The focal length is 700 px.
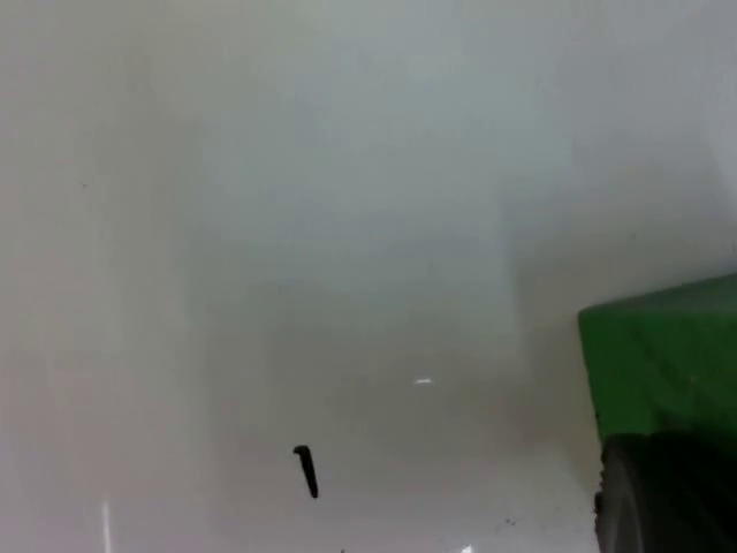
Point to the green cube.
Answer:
(662, 346)

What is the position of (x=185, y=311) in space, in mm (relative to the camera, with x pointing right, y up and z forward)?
(-35, -4, 134)

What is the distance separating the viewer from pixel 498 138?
0.494ft

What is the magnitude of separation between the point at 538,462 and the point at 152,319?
0.09 m

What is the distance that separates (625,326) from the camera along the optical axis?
13.1cm

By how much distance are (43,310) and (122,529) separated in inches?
1.67

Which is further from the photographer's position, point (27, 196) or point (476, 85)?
point (476, 85)

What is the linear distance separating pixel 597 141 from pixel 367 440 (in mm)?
82

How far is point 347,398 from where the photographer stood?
14.1cm

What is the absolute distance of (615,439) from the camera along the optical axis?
0.12 metres

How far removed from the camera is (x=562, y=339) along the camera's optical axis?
15.3cm

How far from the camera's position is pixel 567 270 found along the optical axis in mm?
154

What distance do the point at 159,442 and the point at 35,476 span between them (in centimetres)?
2.2

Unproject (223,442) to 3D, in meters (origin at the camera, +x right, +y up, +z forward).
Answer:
(-0.028, -0.029, 0.135)

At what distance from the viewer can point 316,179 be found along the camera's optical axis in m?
0.14

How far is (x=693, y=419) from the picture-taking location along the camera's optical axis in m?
0.11

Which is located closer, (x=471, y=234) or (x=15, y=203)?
(x=15, y=203)
